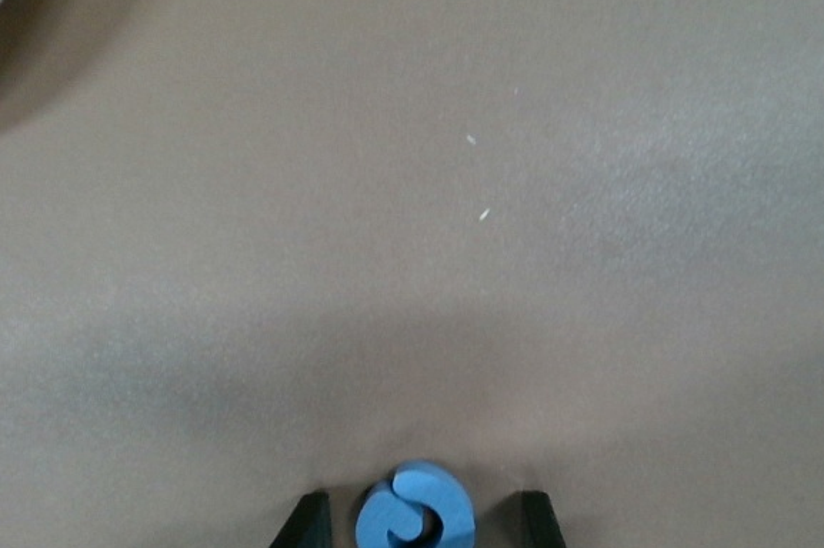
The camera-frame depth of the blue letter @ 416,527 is 14.7 centimeters.
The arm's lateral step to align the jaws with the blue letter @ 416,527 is 0.1 centimeters to the left.
